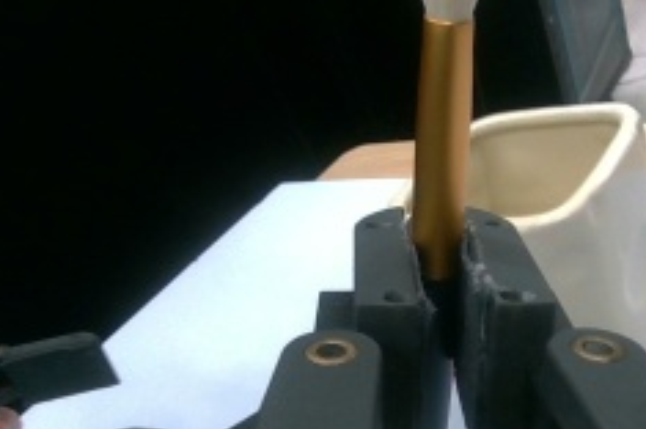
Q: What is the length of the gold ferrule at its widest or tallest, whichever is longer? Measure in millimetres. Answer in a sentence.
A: I'd put the gold ferrule at 44mm.
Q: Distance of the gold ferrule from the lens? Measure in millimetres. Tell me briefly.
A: Looks like 97mm.
